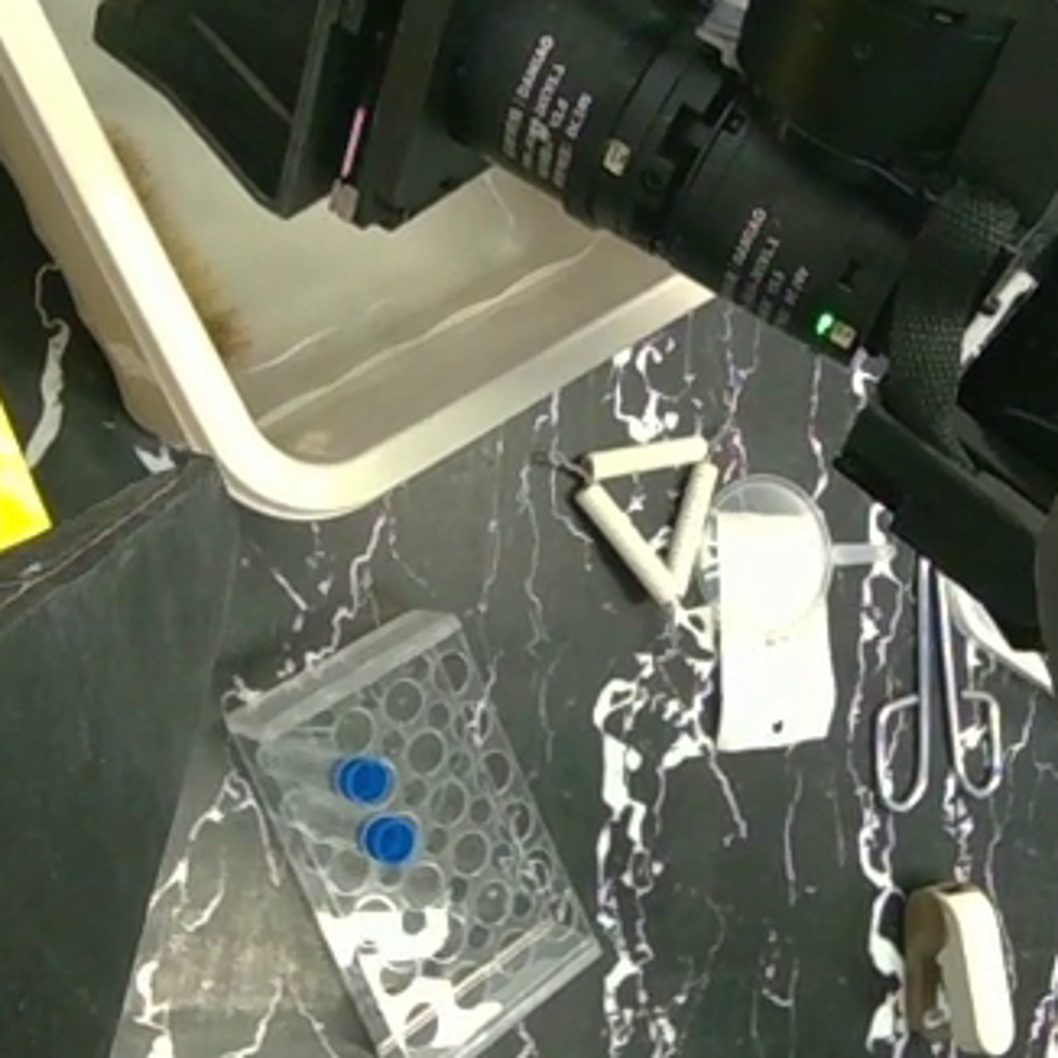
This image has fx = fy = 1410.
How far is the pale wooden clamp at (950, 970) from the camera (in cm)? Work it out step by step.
Real span ≈ 4.6 cm
Edge pixels: (905, 974), (1012, 966)
Apparent span = √((1012 − 905)² + (974 − 966)²) = 107 px
Depth = focal length × real span / apparent span = 1410 × 4.6 / 107 = 60.6 cm
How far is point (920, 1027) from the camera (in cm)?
60.5
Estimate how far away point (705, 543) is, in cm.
57.2
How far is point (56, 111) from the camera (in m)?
0.31
